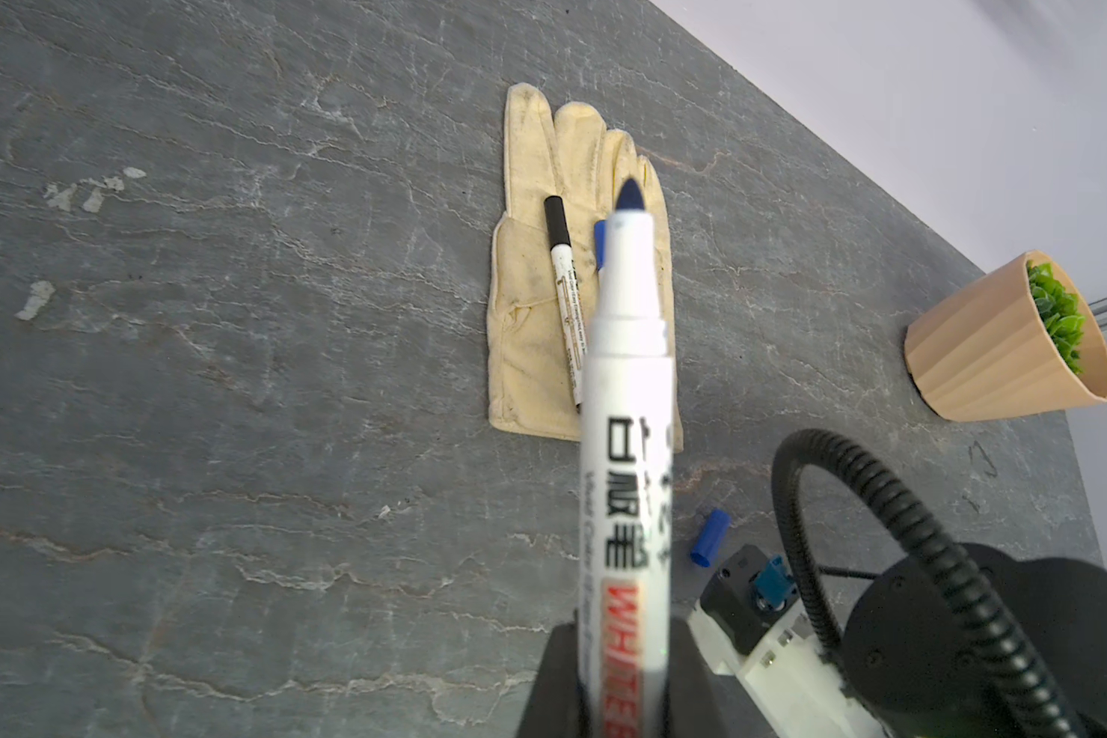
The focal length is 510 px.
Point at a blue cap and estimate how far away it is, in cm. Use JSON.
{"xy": [705, 548], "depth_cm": 31.3}
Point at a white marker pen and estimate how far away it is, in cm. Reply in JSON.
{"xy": [625, 438], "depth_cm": 6.6}
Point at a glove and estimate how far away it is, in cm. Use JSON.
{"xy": [571, 158], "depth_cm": 36.9}
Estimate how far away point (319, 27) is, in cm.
31.4
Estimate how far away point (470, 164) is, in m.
0.34
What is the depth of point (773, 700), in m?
0.20
